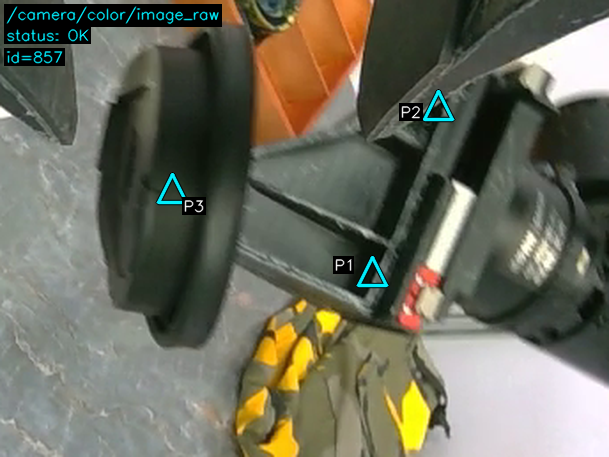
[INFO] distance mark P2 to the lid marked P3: 120 millimeters
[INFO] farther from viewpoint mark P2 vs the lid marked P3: mark P2
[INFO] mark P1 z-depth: 228 millimeters
